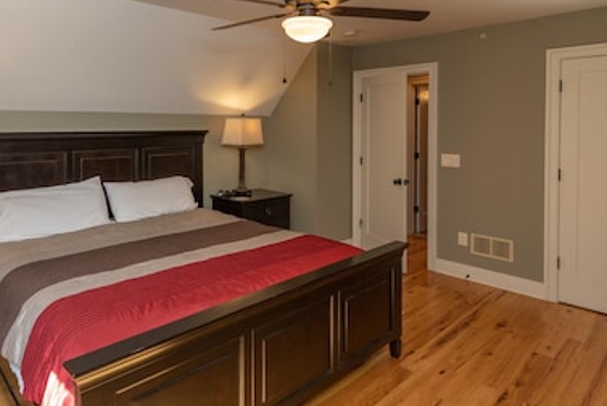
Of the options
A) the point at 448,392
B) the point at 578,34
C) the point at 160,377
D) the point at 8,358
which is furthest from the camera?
the point at 578,34

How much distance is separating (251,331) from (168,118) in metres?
2.73

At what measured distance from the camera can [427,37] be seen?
4.60 meters

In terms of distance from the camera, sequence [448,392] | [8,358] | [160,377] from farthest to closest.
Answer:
1. [448,392]
2. [8,358]
3. [160,377]

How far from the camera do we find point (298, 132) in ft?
16.2

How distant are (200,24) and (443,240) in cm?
303

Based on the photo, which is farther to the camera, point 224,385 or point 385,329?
point 385,329

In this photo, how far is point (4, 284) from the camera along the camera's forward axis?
2257mm

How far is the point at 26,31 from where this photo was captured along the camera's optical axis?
2740 mm

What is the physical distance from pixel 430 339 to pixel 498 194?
163 centimetres

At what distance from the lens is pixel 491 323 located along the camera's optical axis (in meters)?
3.78

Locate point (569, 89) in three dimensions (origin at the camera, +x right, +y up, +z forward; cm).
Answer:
(202, 90, 397)

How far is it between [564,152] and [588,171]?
0.71ft

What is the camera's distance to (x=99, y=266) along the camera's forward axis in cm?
238

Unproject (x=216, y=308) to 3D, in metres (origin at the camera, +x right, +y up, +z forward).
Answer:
(-0.36, -0.42, 1.93)

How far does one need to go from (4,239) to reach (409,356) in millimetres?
2669

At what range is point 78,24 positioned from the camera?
114 inches

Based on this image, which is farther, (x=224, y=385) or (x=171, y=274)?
(x=171, y=274)

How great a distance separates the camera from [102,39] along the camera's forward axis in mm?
3124

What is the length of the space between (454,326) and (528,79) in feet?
6.83

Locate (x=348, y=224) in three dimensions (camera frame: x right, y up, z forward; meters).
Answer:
(0.46, -0.22, 5.35)

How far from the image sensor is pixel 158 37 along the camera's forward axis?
340cm

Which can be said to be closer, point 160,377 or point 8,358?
point 160,377
